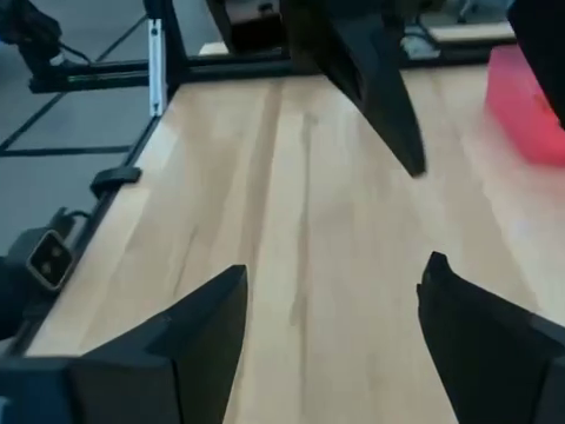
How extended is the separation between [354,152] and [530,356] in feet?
1.366

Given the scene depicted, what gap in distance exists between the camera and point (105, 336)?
313mm

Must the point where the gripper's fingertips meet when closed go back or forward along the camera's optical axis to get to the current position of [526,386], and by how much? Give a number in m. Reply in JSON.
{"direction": "back", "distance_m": 0.048}

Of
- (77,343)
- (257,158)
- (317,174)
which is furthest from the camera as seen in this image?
(257,158)

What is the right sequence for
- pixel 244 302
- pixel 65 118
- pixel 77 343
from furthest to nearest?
pixel 65 118
pixel 77 343
pixel 244 302

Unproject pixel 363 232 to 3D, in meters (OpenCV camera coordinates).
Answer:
(0.078, 0.020, 0.366)

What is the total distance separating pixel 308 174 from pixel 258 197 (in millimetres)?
65

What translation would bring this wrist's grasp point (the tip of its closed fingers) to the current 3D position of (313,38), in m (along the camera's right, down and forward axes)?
(-0.002, -0.086, 0.038)

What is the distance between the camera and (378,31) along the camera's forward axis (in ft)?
0.406

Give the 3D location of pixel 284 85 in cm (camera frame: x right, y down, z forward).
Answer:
(0.3, -20.3, 61.2)

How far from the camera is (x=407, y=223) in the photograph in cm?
36.9

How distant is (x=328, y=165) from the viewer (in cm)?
44.8

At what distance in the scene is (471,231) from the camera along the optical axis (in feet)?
1.156

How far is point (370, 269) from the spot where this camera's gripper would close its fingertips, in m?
0.236

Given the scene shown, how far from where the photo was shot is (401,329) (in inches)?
11.39

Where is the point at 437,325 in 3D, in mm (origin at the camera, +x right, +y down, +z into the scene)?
(37, 27, 90)

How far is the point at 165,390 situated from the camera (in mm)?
56

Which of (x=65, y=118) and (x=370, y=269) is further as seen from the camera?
(x=65, y=118)

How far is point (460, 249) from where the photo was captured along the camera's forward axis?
0.339 metres

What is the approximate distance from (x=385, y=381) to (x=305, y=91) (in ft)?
1.475

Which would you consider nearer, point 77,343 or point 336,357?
point 336,357

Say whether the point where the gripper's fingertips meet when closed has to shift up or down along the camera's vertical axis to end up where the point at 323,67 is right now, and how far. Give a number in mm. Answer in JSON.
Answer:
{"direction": "up", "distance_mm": 79}

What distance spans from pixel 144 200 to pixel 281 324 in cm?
22.9

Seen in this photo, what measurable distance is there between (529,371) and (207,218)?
0.364m

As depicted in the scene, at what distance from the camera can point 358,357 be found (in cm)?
27.7

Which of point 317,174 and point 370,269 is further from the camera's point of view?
point 317,174

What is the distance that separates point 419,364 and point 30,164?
239.2 centimetres
